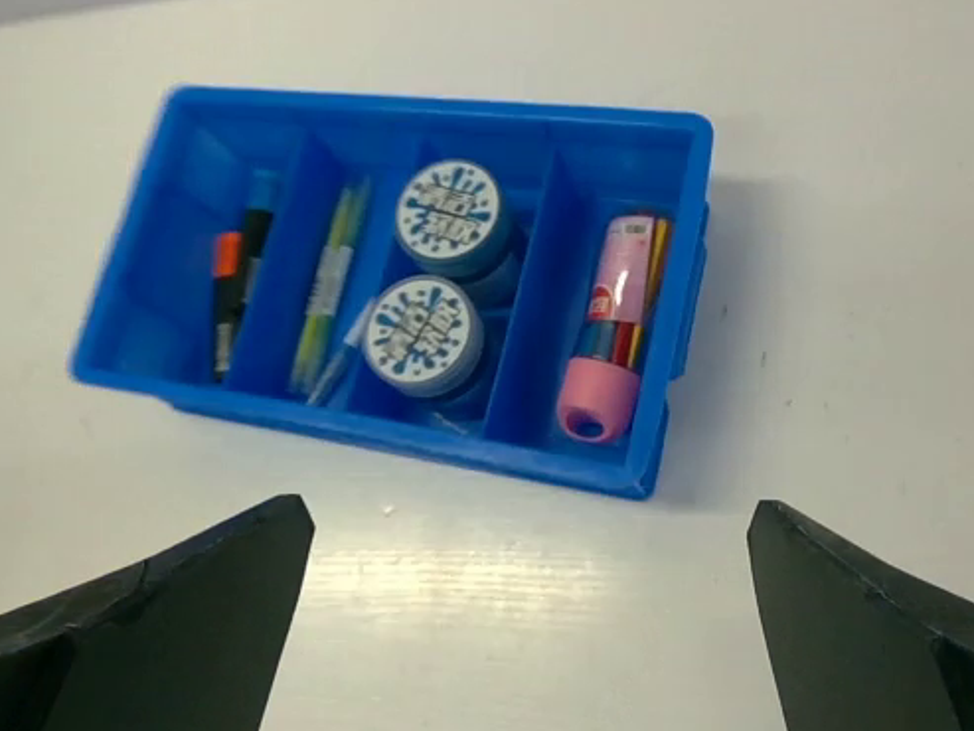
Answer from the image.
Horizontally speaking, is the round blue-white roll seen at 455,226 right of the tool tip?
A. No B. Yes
A
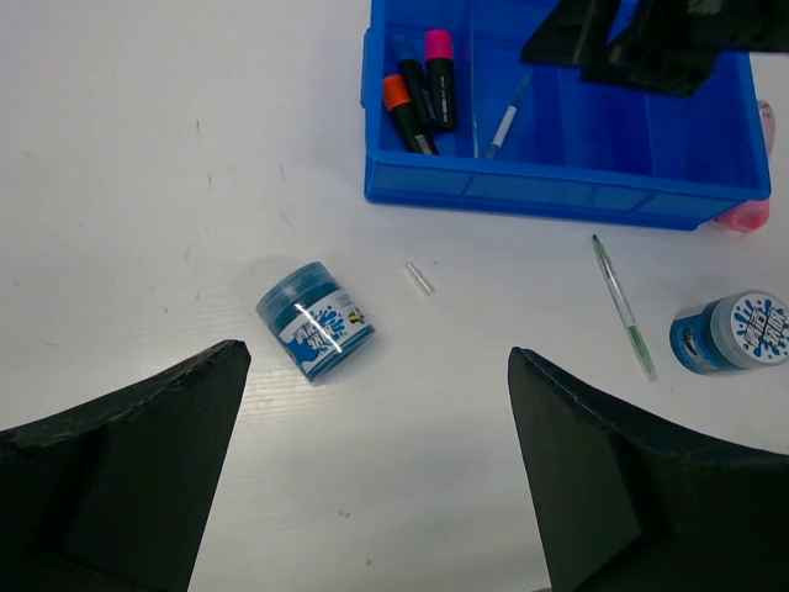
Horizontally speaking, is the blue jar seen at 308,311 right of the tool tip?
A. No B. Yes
A
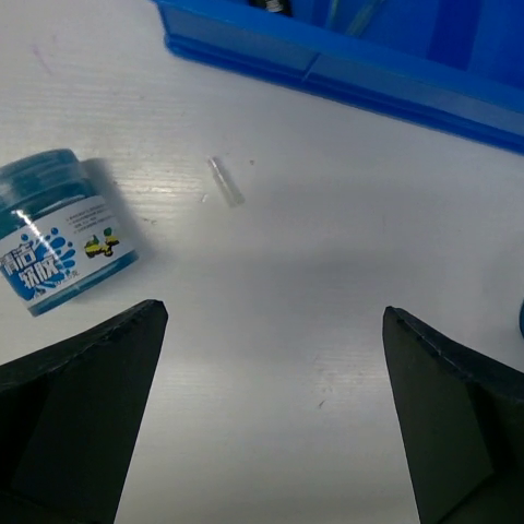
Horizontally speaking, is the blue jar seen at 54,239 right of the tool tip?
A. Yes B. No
B
